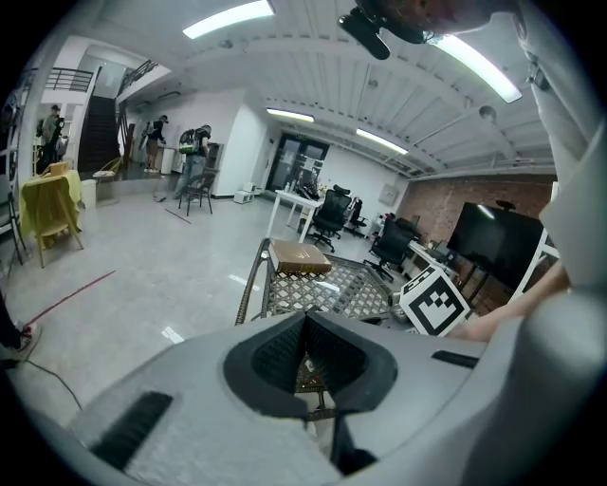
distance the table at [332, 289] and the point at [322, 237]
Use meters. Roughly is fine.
About 2.3 m.

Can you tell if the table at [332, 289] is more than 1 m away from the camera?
No.

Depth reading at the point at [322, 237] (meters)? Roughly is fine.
About 2.8 m.

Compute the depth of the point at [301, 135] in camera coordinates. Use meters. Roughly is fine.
About 4.3 m.

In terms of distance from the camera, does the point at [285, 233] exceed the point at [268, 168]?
No.

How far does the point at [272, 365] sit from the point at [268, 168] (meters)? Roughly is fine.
About 5.6 m.

